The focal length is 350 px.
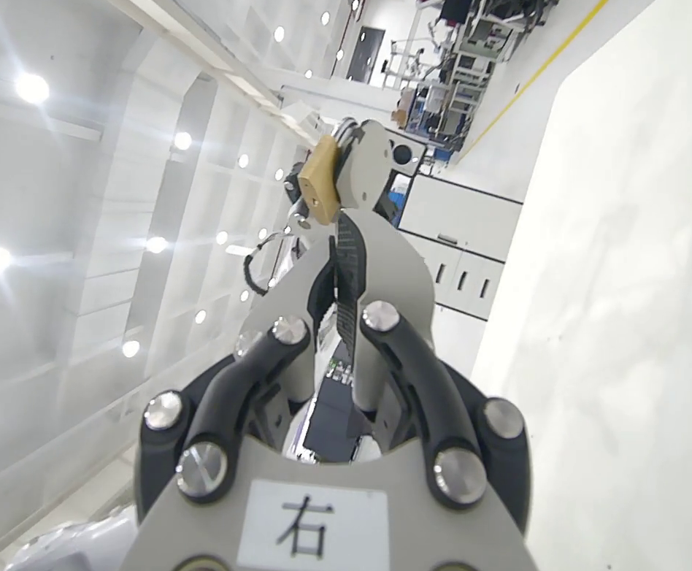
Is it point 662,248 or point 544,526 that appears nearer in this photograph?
point 662,248

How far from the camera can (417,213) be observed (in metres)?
2.043

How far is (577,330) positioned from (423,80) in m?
5.989

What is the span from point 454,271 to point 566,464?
183.7cm

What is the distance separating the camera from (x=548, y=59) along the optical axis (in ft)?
9.393

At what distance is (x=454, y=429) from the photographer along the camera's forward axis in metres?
0.075

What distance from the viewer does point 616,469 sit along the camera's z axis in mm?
248

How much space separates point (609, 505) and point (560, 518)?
0.059 m

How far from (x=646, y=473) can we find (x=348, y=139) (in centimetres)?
26.3

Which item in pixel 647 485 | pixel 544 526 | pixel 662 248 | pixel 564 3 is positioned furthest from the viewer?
pixel 564 3

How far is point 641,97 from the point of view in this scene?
0.300 m

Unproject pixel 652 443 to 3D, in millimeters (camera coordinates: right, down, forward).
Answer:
(180, 93, 223)

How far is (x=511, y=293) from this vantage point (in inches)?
20.50

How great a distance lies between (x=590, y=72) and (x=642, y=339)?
0.351 meters

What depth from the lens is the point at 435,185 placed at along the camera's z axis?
6.601 ft

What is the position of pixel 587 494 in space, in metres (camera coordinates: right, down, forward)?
(0.169, 0.146, 0.269)

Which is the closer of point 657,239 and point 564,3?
point 657,239

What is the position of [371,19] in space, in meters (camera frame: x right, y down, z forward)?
(0.461, -4.398, 5.163)

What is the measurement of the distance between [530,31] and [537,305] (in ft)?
15.361

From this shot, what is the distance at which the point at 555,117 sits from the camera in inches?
19.22

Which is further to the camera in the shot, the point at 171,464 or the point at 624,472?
the point at 624,472

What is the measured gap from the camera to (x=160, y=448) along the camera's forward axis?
7.0 cm

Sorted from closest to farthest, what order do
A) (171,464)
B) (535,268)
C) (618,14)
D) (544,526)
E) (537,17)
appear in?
(171,464)
(544,526)
(535,268)
(618,14)
(537,17)
